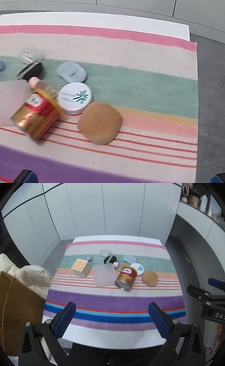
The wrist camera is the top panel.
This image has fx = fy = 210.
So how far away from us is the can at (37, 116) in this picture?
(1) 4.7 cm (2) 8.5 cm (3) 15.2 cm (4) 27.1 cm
(4) 27.1 cm
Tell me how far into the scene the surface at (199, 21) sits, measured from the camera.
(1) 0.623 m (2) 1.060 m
(2) 1.060 m
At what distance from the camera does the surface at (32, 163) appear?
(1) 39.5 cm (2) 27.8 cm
(2) 27.8 cm
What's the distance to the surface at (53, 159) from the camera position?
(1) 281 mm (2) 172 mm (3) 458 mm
(1) 281 mm
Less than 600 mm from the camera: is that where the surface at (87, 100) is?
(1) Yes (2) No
(1) Yes
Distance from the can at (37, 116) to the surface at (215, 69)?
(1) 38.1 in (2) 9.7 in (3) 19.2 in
(1) 38.1 in
